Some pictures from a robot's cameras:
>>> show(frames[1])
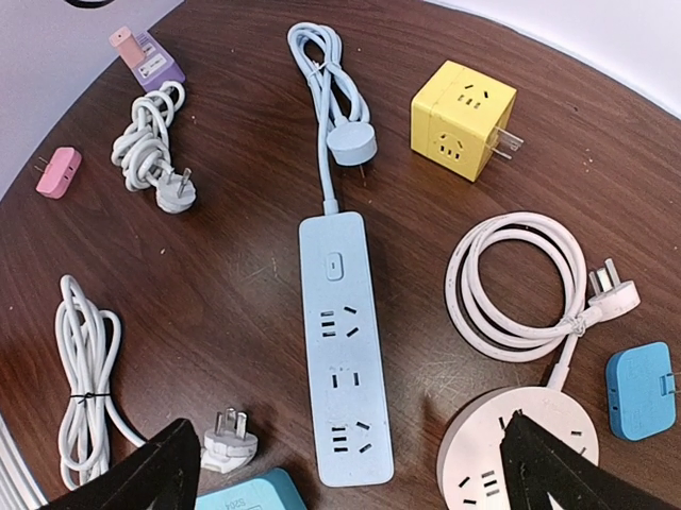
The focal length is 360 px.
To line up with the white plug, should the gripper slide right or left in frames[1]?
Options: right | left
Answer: left
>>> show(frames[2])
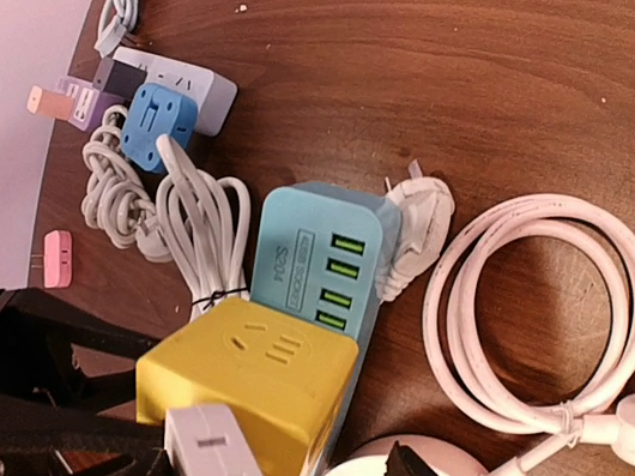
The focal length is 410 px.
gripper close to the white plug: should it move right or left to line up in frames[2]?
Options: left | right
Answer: right
